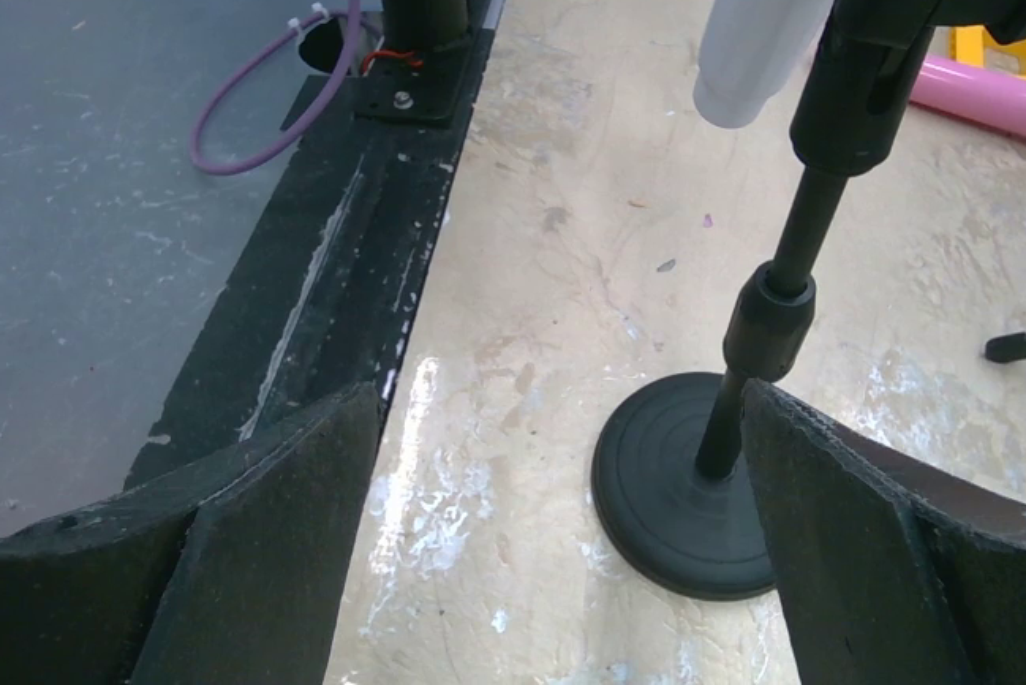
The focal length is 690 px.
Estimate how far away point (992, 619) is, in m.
0.062
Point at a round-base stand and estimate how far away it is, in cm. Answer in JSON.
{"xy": [677, 518], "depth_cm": 30.2}
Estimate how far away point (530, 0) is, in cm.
59.2
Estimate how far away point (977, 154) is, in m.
0.472
